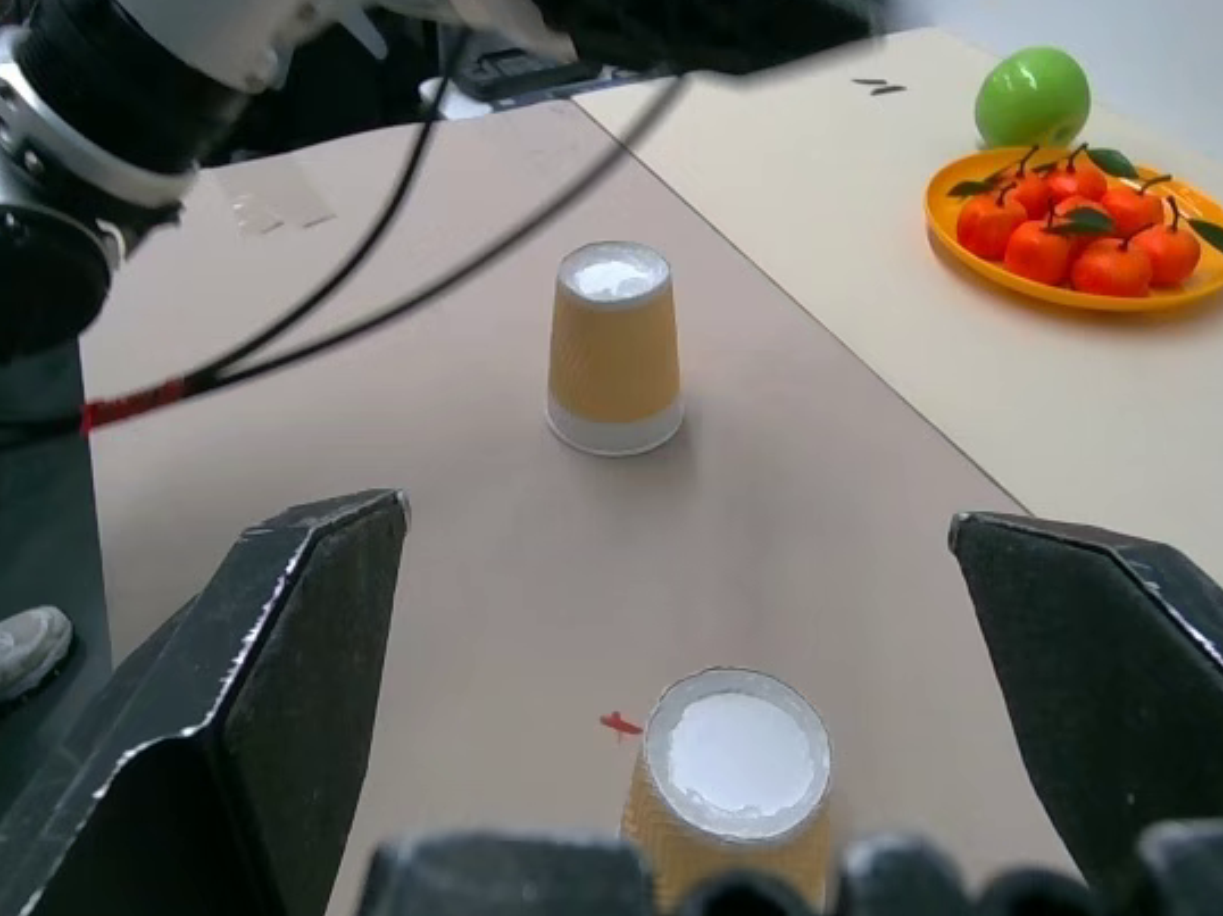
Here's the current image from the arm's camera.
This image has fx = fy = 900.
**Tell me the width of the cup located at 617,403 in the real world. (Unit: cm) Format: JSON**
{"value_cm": 5.8}

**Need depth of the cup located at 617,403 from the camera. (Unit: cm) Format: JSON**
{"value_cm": 41.7}

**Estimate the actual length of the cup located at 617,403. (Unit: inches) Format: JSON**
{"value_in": 3.9}

